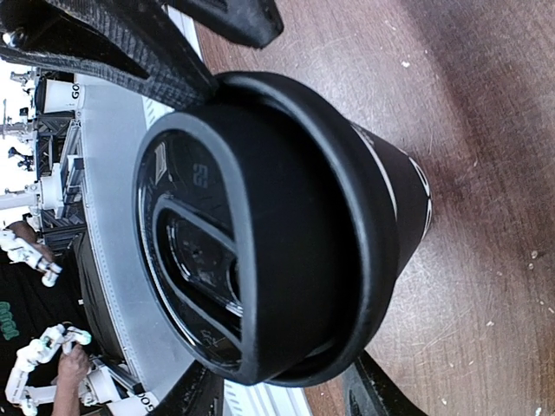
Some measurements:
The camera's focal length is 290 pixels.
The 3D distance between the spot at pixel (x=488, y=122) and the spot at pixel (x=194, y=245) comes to 14.1 centimeters.
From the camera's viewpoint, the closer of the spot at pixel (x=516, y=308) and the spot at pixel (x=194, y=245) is the spot at pixel (x=194, y=245).
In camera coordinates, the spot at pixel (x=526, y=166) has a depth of 10.7 centimeters.
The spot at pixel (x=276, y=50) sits 19.5 centimeters from the camera.
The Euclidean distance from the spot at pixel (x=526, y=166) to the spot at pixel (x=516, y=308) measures 7.3 centimeters.
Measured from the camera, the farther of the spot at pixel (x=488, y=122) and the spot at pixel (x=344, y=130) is the spot at pixel (x=488, y=122).
